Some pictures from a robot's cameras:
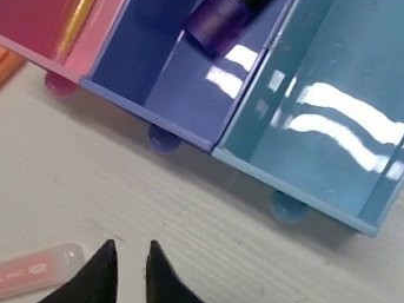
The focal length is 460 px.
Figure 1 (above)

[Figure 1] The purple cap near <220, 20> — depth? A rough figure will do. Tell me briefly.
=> That's 273mm.
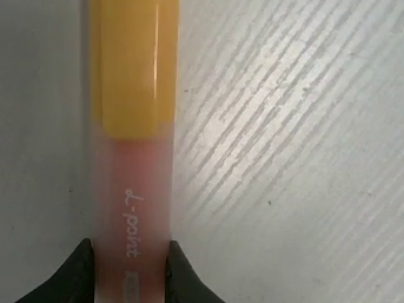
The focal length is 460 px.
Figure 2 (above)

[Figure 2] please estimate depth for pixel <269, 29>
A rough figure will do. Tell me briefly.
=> Approximately 139mm.
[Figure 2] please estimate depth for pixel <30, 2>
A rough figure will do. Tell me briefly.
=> Roughly 129mm from the viewpoint.
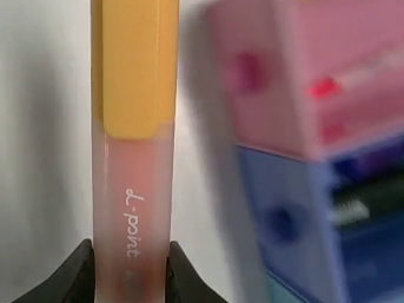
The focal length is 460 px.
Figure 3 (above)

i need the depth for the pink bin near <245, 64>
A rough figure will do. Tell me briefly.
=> Around 207mm.
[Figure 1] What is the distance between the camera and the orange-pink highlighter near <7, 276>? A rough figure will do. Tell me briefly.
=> That's 283mm.
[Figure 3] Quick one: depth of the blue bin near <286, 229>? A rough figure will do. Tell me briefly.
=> It's roughly 216mm from the lens.
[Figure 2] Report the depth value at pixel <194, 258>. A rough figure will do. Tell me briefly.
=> Its depth is about 150mm.
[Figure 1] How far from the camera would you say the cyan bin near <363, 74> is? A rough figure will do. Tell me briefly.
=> 267mm or so.
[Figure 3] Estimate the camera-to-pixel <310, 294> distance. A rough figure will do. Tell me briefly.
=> Roughly 214mm from the viewpoint.
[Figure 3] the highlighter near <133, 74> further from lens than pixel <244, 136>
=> No.
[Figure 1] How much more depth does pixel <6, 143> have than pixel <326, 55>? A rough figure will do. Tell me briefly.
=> Pixel <6, 143> is 42mm farther back.
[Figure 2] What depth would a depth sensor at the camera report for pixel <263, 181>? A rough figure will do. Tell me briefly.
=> Roughly 148mm from the viewpoint.
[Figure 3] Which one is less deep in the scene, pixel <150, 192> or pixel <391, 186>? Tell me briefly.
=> That would be pixel <150, 192>.
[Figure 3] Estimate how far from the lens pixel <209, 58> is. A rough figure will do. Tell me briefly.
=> Approximately 242mm.
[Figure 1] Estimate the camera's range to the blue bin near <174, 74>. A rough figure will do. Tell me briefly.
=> Roughly 291mm from the viewpoint.
